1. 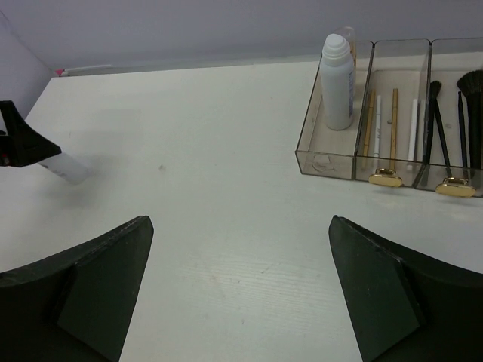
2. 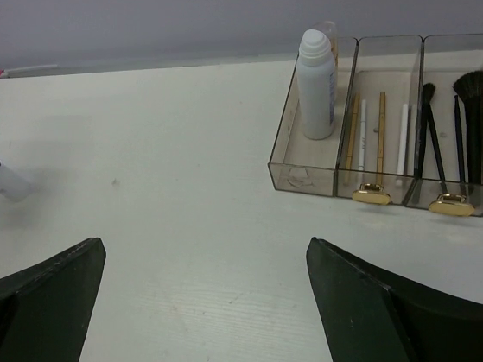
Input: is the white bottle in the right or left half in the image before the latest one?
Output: right
